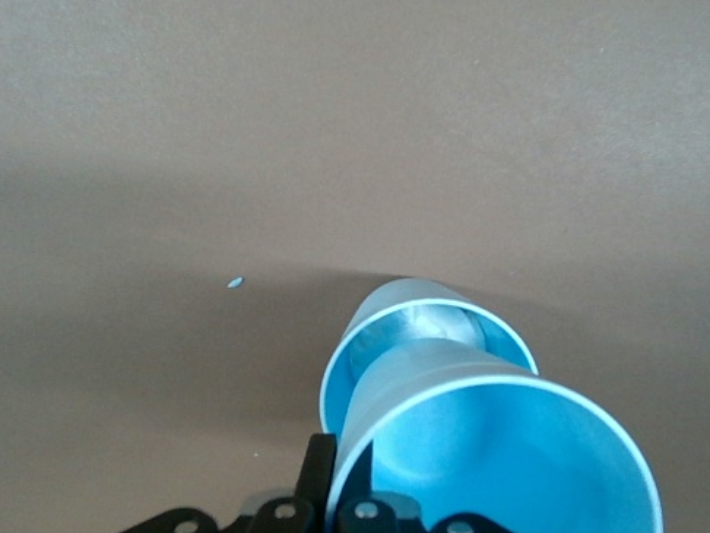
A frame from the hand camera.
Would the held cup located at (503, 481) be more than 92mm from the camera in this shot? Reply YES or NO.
YES.
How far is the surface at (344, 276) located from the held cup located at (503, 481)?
118mm.
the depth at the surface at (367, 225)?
261mm.
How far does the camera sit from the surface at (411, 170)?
257mm.
